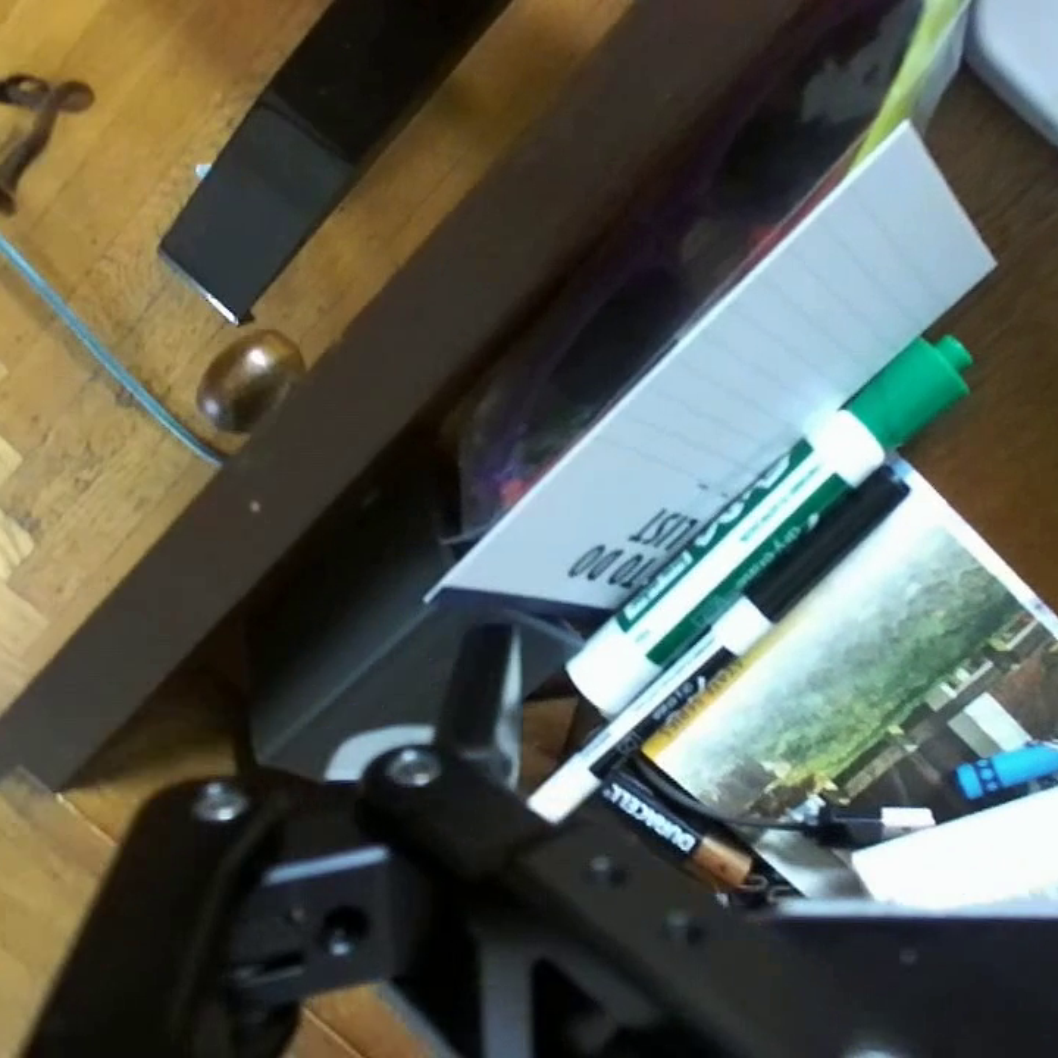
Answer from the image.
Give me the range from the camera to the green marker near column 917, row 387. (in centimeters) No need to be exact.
24cm.
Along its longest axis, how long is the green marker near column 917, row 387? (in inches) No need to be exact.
5in.
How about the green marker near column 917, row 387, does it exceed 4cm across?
Nope.
